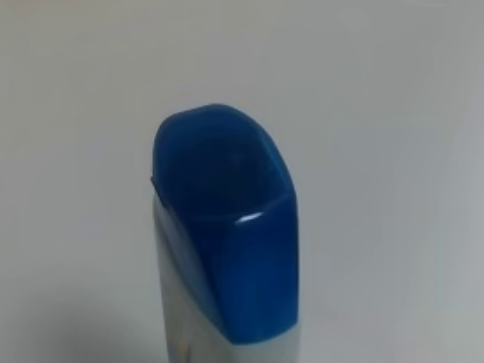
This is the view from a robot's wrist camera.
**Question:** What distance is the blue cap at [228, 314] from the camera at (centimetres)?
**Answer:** 28.0 cm

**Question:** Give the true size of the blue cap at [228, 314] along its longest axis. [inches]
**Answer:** 2.5 in

